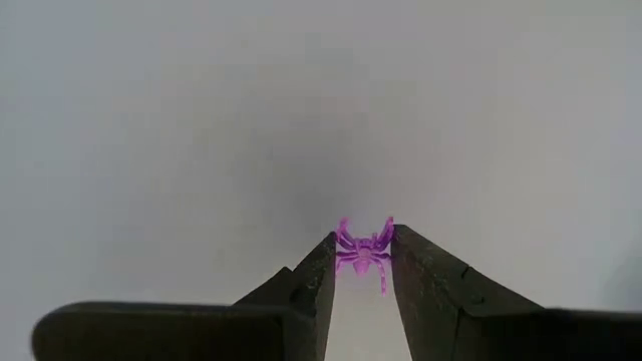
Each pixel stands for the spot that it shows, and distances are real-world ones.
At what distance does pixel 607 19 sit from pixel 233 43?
0.157 meters

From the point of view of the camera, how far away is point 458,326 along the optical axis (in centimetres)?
6.1

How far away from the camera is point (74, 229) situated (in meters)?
0.103

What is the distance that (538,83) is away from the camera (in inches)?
5.31

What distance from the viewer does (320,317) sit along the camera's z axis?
0.215 feet

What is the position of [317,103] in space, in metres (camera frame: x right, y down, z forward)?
(-0.002, -0.028, 0.115)

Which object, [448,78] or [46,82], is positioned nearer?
[46,82]

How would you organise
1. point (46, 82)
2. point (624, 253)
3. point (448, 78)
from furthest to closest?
1. point (624, 253)
2. point (448, 78)
3. point (46, 82)

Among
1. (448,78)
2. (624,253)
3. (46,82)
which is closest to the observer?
(46,82)

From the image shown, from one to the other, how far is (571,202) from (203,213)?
6.30 inches

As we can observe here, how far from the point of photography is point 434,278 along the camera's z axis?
0.229 feet

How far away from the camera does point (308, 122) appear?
0.115 m

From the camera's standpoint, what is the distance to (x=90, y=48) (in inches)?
3.82

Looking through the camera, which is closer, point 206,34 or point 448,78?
point 206,34

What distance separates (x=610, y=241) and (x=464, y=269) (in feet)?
0.453

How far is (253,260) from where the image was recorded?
118 mm

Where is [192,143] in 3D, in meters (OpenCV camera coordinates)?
(-0.044, -0.013, 0.108)

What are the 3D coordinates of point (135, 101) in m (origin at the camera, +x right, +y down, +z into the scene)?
(-0.059, -0.026, 0.102)

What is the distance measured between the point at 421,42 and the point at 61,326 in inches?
5.02

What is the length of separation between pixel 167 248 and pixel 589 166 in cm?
18.2

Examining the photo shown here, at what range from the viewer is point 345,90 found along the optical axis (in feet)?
0.383

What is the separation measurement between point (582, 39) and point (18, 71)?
205 mm
